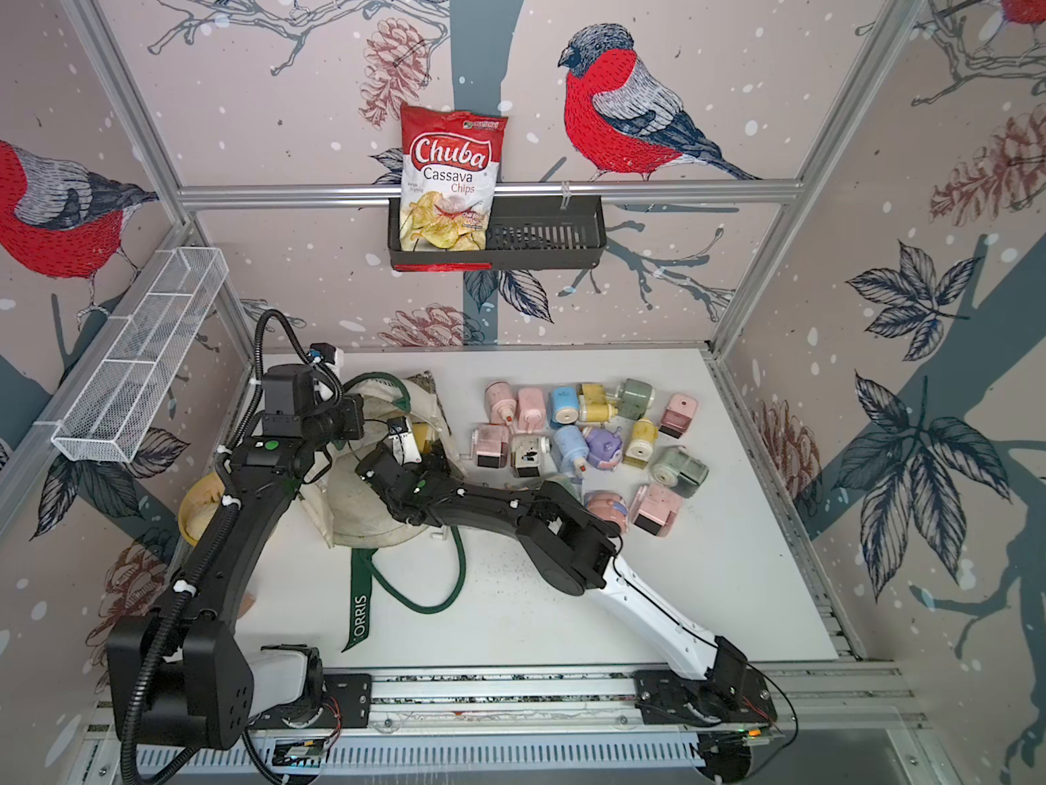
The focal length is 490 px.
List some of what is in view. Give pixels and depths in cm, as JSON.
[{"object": "cream pencil sharpener", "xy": [531, 453], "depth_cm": 97.7}, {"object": "pink square pencil sharpener", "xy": [678, 413], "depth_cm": 103.2}, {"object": "pink boxy pencil sharpener", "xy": [657, 509], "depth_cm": 89.8}]
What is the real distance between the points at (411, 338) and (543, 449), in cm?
47.3
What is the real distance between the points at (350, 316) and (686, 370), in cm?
83.1
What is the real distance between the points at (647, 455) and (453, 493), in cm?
44.2
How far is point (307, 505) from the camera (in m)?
0.905
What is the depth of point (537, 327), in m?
1.241
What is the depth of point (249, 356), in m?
1.259
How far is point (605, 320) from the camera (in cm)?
122.3
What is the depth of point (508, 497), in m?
0.675
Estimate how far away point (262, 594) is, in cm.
85.8
